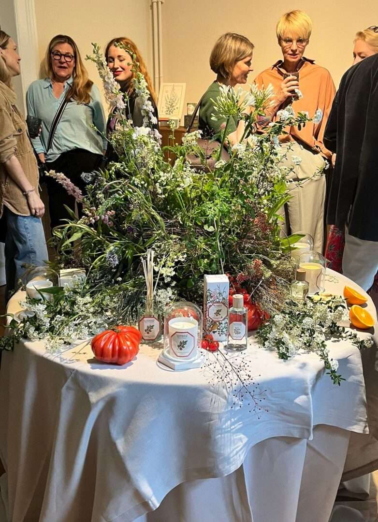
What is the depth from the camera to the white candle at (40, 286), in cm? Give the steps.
Opposite edges: (25, 286), (52, 286)
True span across the view ≈ 8.5 cm
Apparent span = 52 − 25 = 27 px
Focal length ≈ 500 px
Depth = focal length × true span / apparent span = 500 × 8.5 / 27 = 157.4 cm
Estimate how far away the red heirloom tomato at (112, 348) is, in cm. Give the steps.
Opposite edges: (90, 343), (139, 343)
True span across the view ≈ 12.4 cm
Apparent span = 139 − 90 = 49 px
Depth = focal length × true span / apparent span = 500 × 12.4 / 49 = 126.5 cm
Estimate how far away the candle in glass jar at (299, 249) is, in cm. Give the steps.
Opposite edges: (291, 256), (309, 244)
True span across the view ≈ 7.8 cm
Apparent span = √((309 − 291)² + (256 − 244)²) = 22 px
Depth = focal length × true span / apparent span = 500 × 7.8 / 22 = 177.3 cm
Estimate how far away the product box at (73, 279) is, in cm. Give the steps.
Opposite edges: (58, 277), (85, 277)
True span across the view ≈ 8.4 cm
Apparent span = 85 − 58 = 27 px
Depth = focal length × true span / apparent span = 500 × 8.4 / 27 = 155.6 cm
